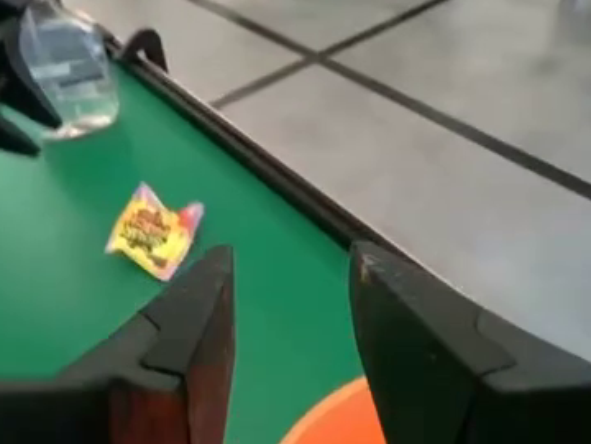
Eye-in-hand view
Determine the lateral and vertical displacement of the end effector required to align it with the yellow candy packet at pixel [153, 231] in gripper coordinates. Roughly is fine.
Left: 8 centimetres, down: 14 centimetres.
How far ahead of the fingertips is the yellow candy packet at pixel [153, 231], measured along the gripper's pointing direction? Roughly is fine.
31 centimetres.
